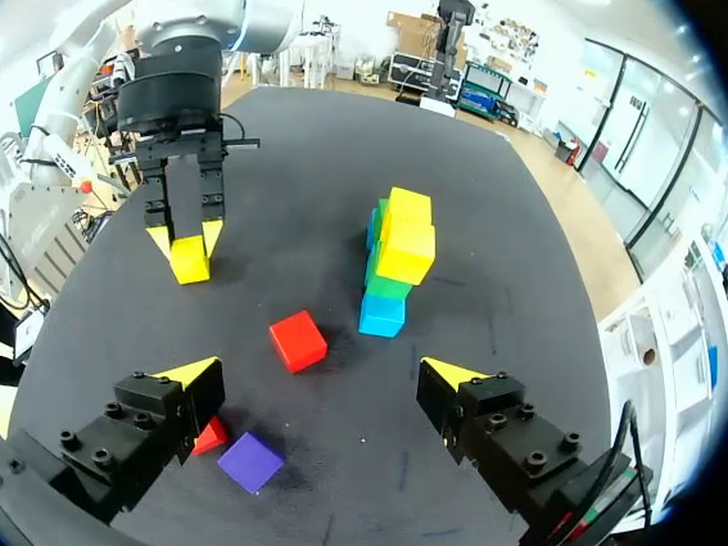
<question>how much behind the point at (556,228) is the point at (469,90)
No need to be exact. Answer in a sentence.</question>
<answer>The point at (469,90) is more remote from the camera than the point at (556,228) by 256 centimeters.</answer>
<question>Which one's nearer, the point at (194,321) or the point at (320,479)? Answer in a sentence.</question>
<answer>Between the point at (194,321) and the point at (320,479), the lens is nearest to the point at (320,479).</answer>
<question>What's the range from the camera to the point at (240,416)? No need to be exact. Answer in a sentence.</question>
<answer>Looking through the camera, the point at (240,416) is about 16 centimeters away.</answer>
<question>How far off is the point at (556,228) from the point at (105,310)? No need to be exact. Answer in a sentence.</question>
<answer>The estimated distance from the point at (556,228) to the point at (105,310) is 62 centimeters.</answer>
